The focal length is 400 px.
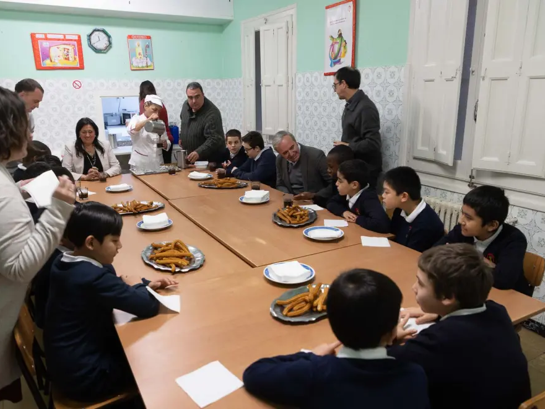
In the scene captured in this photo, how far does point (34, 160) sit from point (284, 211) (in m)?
2.18

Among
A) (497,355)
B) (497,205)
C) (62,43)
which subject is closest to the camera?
(497,355)

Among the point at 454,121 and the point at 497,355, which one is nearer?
the point at 497,355

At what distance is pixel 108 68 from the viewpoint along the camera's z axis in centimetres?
593

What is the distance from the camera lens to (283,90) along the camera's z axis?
5.34 m

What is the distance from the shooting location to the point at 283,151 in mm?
3614

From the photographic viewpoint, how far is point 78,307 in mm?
1490

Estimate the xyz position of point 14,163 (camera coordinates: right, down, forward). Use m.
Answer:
(-1.98, -0.32, 3.06)

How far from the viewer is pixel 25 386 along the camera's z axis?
2.35 metres

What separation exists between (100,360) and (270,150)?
9.55 feet

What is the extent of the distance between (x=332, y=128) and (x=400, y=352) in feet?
11.9

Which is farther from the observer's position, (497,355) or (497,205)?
(497,205)

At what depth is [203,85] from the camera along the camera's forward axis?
6734 millimetres

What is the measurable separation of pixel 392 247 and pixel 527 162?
137 cm

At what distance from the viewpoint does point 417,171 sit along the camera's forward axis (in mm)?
3719

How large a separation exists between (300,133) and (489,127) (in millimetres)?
2463

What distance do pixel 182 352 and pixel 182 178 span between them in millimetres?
2953

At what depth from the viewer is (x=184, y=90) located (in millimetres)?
6529

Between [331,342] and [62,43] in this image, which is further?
[62,43]

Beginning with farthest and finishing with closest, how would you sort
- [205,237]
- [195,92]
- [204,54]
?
[204,54], [195,92], [205,237]

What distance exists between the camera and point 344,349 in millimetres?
1040

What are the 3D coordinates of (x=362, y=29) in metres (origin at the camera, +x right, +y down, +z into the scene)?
(0.90, -1.74, 4.05)

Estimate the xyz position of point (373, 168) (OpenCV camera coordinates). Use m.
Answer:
(0.92, -0.33, 3.73)
